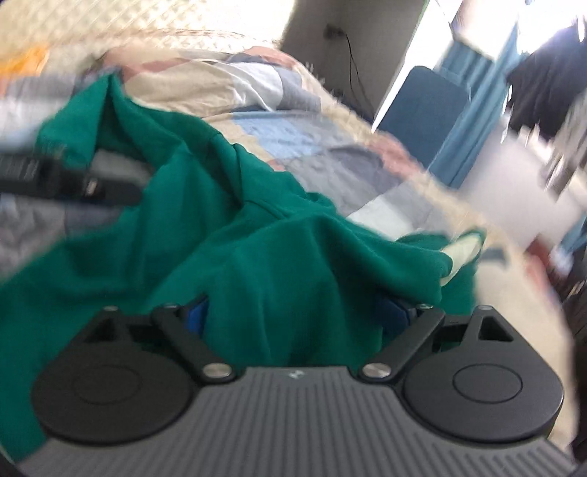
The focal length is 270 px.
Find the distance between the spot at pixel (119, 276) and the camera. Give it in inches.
approximately 8.4 in
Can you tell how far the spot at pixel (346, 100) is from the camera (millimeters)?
approximately 1521 mm
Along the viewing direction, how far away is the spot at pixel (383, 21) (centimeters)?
approximately 115.7 cm
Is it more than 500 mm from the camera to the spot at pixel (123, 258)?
no
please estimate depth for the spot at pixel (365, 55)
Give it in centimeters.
approximately 132.8 cm
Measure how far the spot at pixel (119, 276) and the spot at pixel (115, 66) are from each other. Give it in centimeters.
approximately 57.4 cm
